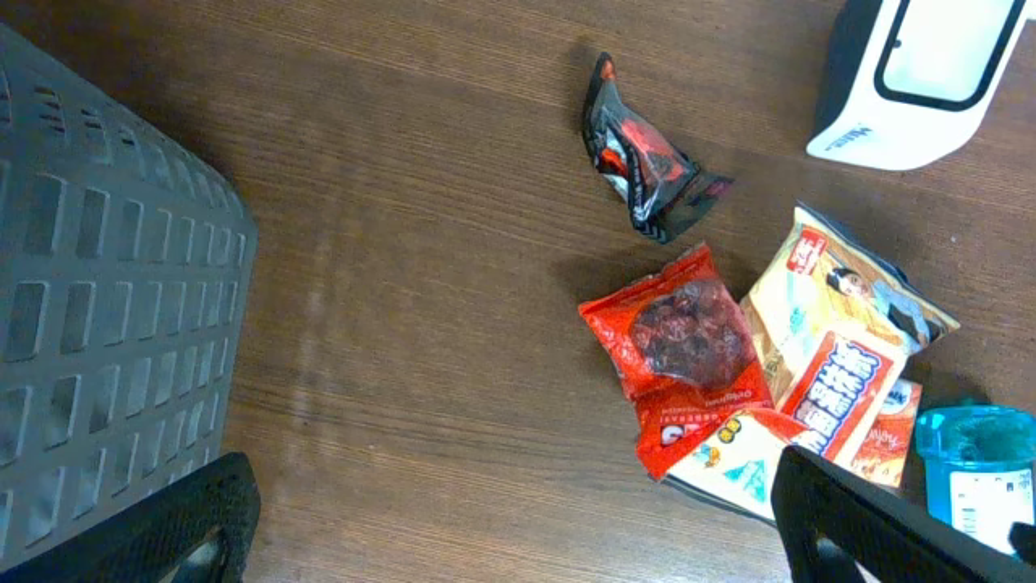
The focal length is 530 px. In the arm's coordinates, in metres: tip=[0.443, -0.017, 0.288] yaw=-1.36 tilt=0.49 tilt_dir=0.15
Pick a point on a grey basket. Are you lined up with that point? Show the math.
Grey basket: at (127, 227)
Spot straight below the gripper: (503, 349)
Gap right in the image: about -0.160 m
Gap up in the image: about 0.063 m
Image right, in the arm's axes = (cos(yaw), sin(yaw)) = (cos(-1.36), sin(-1.36)) = (0.209, -0.978)
Image up, in the arm's axes = (-sin(yaw), cos(yaw)) = (0.978, 0.209)
Move = gap right * image right + gap up * image up = -0.160 * (0.209, -0.978) + 0.063 * (0.978, 0.209) = (0.028, 0.170) m
New position = tip + move = (0.443, -0.017) + (0.028, 0.170) = (0.471, 0.153) m
Length of the move = sqrt(0.028^2 + 0.170^2) = 0.172 m
Lined up (within 0.02 m)? 0.172 >= 0.02, so no
